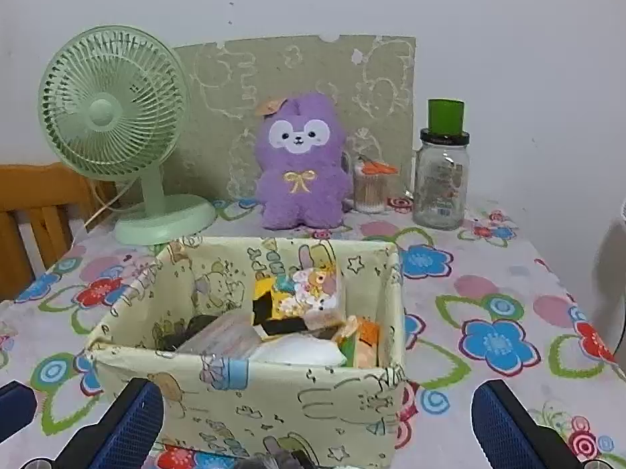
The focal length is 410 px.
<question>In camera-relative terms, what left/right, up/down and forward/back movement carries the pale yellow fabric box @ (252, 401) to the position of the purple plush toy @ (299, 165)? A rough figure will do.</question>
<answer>Right by 1 cm, up by 22 cm, forward by 35 cm.</answer>
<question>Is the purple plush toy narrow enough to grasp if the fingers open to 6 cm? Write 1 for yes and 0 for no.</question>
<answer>0</answer>
